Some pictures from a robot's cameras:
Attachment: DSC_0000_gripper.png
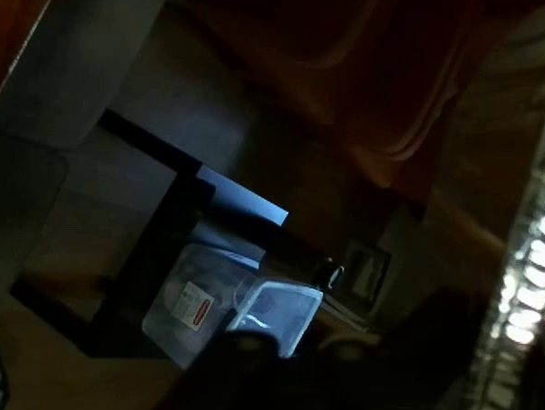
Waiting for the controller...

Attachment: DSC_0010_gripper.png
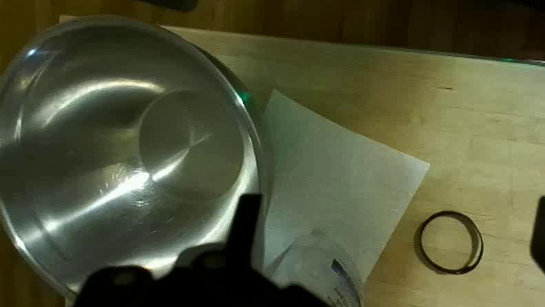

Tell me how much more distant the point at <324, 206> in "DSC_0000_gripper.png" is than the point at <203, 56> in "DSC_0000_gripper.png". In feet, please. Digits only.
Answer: 3.8
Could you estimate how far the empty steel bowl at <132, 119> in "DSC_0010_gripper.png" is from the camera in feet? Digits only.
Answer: 1.8
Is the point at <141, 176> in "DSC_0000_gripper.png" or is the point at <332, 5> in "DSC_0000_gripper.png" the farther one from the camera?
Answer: point at <141, 176> in "DSC_0000_gripper.png"
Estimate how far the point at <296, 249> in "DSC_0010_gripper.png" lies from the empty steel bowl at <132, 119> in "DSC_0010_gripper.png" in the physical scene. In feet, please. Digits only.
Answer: 0.7
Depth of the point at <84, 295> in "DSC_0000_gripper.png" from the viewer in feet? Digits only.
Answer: 7.0
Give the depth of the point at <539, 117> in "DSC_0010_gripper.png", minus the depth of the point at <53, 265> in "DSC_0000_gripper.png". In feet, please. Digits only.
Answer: -5.0
